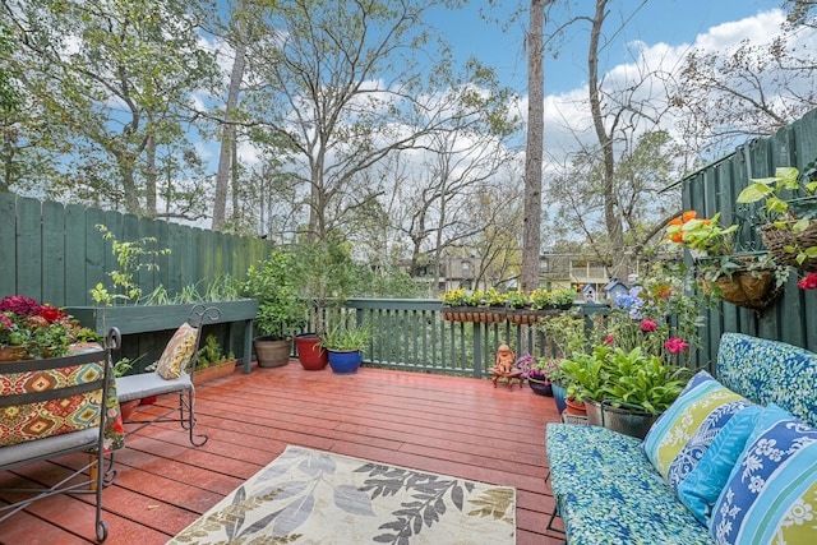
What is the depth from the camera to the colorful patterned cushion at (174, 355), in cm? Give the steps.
Opposite edges: (193, 326), (164, 379)
Real span across the view ≈ 41.0 cm
Apparent span = √((193 - 164)² + (379 - 326)²) = 60 px
Focal length ≈ 360 px
Distance = focal length × real span / apparent span = 360 × 41.0 / 60 = 246.0 cm
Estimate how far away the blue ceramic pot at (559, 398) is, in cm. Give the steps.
Opposite edges: (554, 383), (560, 414)
Real span across the view ≈ 26.0 cm
Apparent span = √((560 - 554)² + (414 - 383)²) = 32 px
Distance = focal length × real span / apparent span = 360 × 26.0 / 32 = 292.5 cm
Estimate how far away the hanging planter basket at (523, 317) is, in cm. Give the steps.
Opposite edges: (506, 317), (540, 317)
Real span across the view ≈ 33.7 cm
Apparent span = 540 - 506 = 34 px
Distance = focal length × real span / apparent span = 360 × 33.7 / 34 = 356.8 cm
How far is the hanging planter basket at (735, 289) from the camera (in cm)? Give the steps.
Opposite edges: (705, 291), (781, 288)
Real span across the view ≈ 33.1 cm
Apparent span = √((781 - 705)² + (291 - 288)²) = 76 px
Distance = focal length × real span / apparent span = 360 × 33.1 / 76 = 156.8 cm
